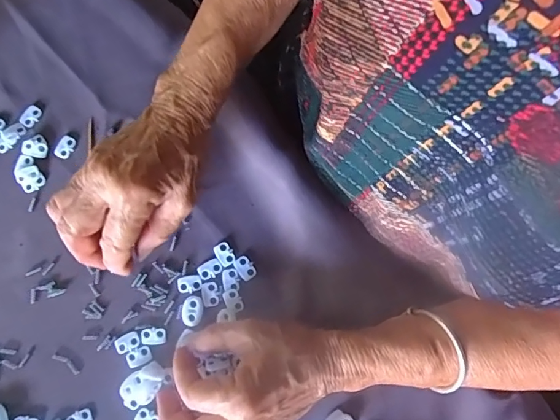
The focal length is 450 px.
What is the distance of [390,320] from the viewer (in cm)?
32.8

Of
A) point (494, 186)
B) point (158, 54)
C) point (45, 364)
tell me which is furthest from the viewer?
point (158, 54)

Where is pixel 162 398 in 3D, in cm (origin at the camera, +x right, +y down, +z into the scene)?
(-8.6, 13.8, 32.4)

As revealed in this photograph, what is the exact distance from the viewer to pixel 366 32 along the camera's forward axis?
221mm

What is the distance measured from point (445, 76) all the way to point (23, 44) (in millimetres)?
350

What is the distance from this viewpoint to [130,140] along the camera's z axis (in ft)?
0.946

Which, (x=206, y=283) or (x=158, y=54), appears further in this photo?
(x=158, y=54)

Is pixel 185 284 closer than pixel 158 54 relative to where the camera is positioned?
Yes

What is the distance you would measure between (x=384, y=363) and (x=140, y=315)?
18.4 centimetres

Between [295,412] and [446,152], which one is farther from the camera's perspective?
[295,412]

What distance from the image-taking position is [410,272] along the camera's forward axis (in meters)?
0.342

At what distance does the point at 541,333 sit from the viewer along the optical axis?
0.291m

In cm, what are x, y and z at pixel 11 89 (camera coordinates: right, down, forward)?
(-22.5, -10.1, 37.0)

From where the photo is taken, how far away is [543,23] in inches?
6.09

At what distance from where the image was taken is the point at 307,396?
0.298 m

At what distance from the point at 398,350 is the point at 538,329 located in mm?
90

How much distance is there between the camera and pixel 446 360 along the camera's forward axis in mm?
297

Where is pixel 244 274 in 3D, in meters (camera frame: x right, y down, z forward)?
(-0.028, 0.050, 0.349)

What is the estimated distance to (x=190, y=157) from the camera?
0.293 meters

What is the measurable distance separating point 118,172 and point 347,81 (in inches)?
5.81

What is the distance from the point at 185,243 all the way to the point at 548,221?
248 millimetres

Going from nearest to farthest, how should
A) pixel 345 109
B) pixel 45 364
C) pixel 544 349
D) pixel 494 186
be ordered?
pixel 494 186 < pixel 345 109 < pixel 544 349 < pixel 45 364

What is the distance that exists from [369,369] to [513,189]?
0.155 metres
